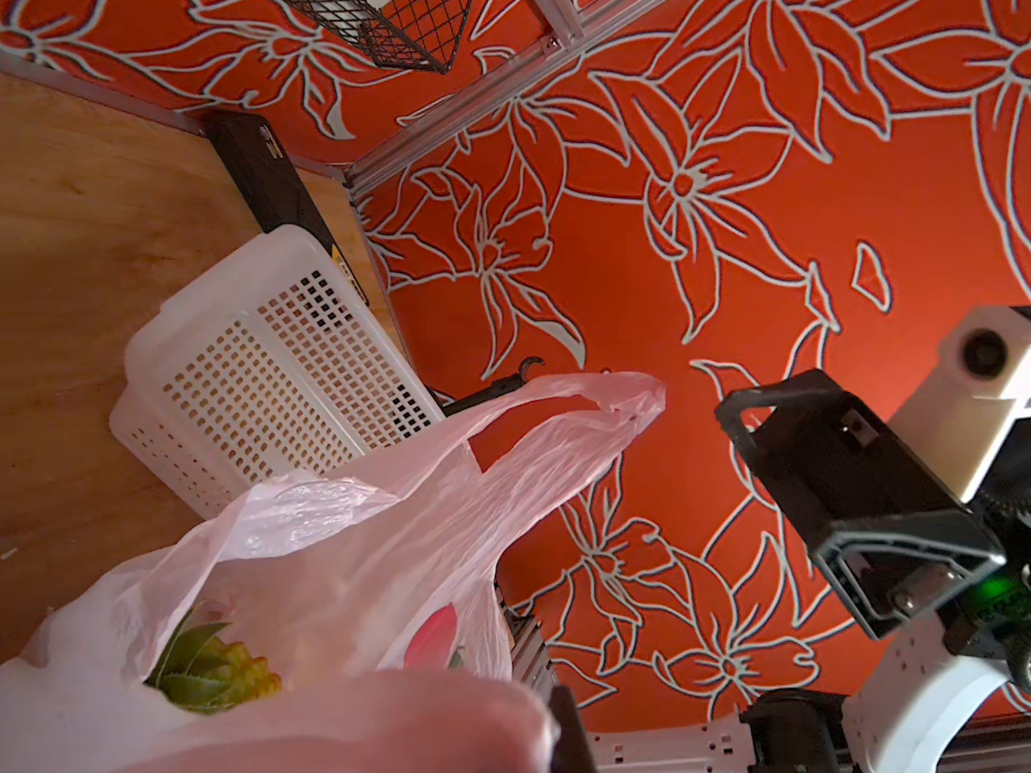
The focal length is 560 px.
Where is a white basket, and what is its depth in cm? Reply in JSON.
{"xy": [274, 383], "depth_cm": 59.5}
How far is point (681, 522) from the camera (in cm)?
83.5
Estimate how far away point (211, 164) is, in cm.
62.4
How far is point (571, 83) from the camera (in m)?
0.807
